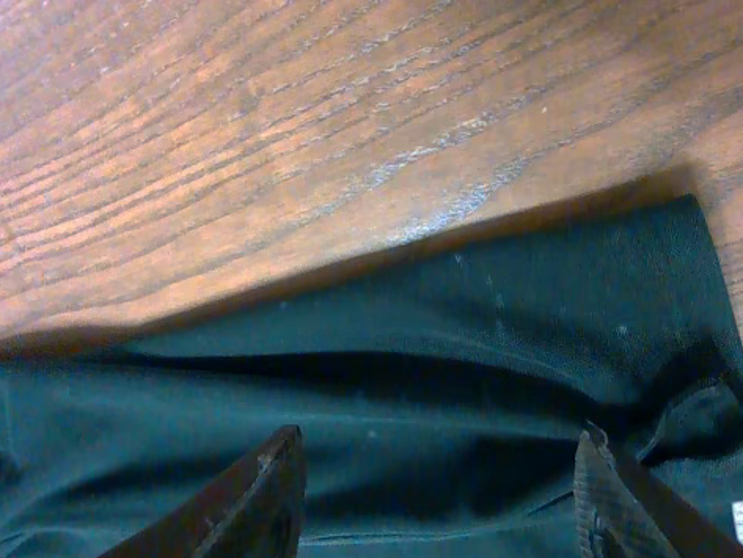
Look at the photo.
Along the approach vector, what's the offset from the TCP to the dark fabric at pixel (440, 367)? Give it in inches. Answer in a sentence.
The gripper's remaining advance to be level with the dark fabric at pixel (440, 367) is 3.8 in.

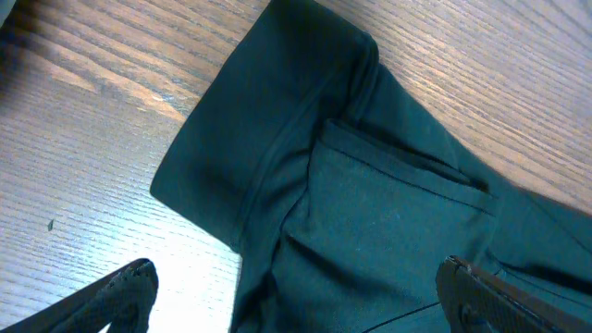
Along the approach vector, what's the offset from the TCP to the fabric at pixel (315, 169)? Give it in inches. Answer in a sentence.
The gripper's remaining advance to be level with the fabric at pixel (315, 169) is 5.2 in.

